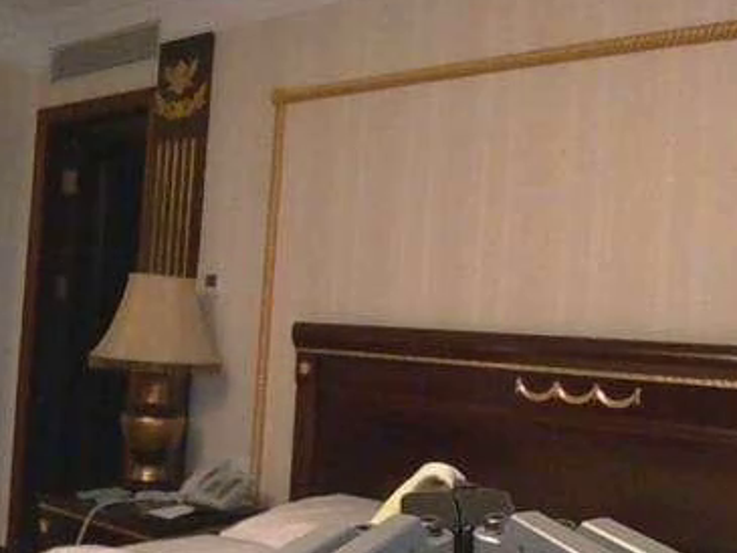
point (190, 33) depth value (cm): 318.7
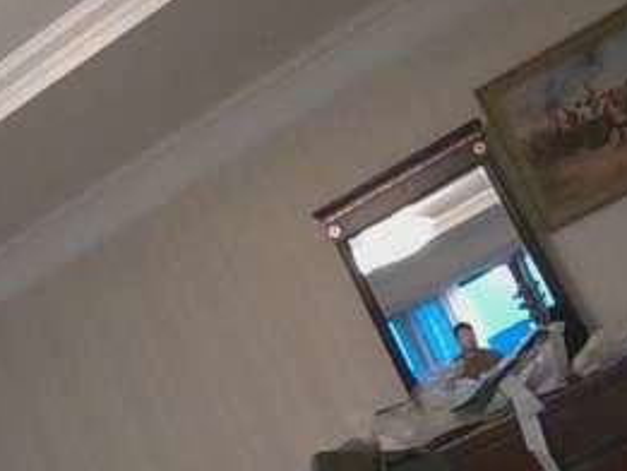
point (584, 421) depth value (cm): 293.9
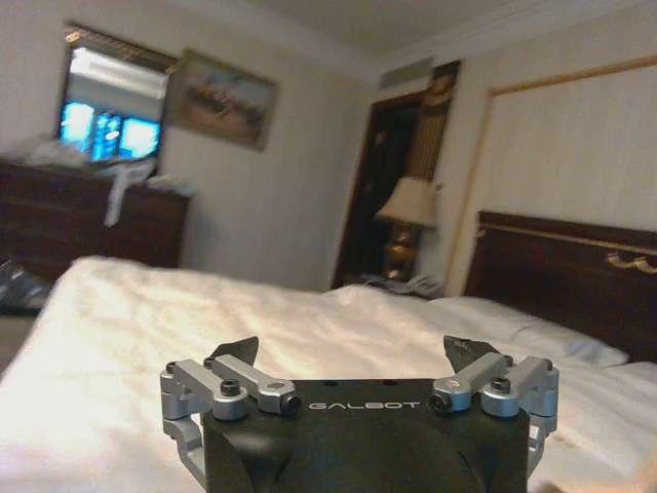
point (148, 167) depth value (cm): 288.4
